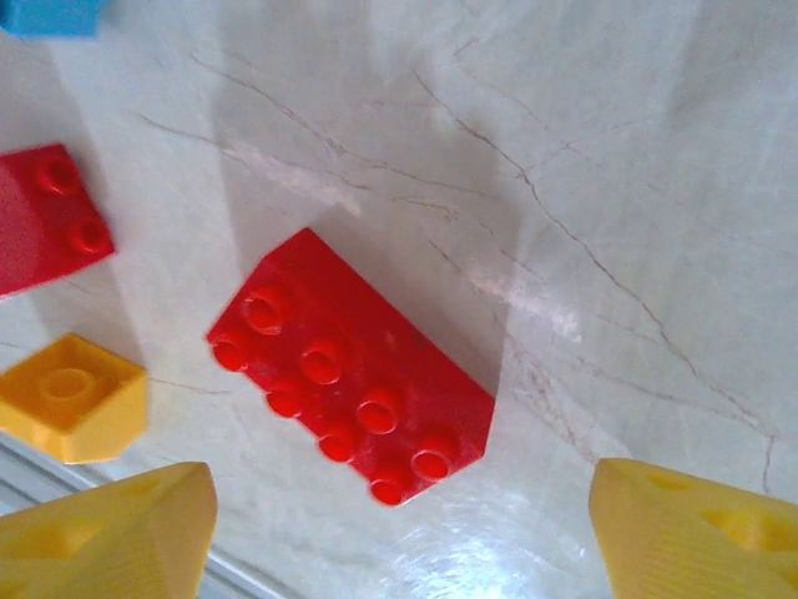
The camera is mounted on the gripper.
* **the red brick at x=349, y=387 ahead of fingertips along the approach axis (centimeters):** 2
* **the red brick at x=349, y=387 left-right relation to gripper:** left
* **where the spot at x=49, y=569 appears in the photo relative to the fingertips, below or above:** below
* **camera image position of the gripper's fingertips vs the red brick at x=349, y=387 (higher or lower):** lower
